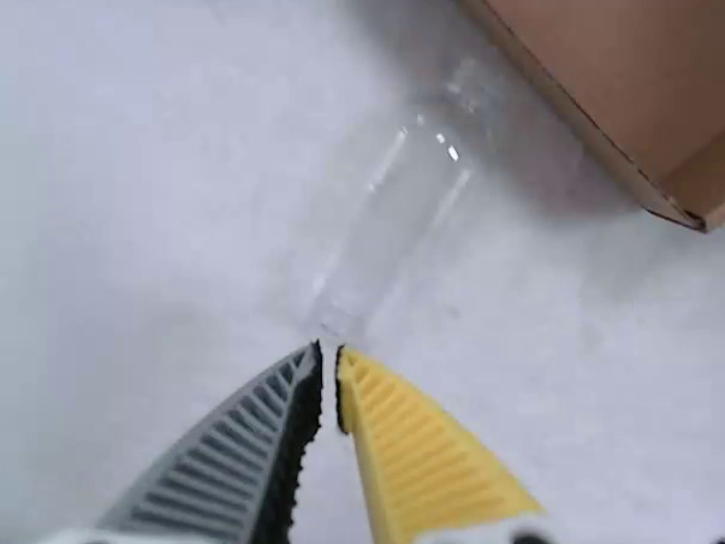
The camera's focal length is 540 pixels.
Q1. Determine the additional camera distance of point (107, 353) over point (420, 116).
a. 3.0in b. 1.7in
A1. b. 1.7in

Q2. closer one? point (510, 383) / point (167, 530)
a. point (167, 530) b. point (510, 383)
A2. a. point (167, 530)

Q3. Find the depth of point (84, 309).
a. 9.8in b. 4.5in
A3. a. 9.8in

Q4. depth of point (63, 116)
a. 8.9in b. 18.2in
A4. a. 8.9in

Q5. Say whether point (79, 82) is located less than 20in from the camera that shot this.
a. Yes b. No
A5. a. Yes

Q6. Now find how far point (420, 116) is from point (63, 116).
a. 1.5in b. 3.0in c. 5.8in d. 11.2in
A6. c. 5.8in

